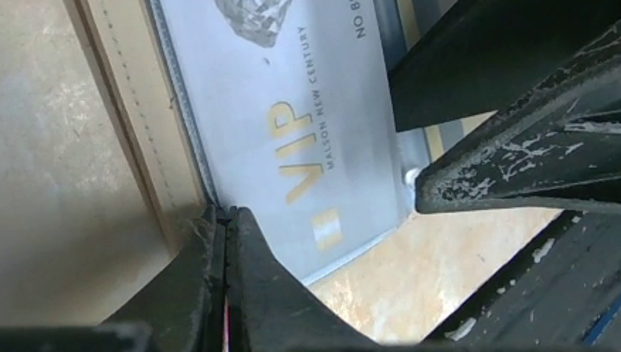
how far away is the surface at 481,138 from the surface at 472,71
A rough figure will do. About 4 centimetres
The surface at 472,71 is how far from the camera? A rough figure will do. About 17 centimetres
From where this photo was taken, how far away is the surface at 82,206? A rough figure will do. About 13 centimetres
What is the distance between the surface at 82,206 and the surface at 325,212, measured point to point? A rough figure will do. About 6 centimetres
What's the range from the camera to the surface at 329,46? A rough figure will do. About 16 centimetres
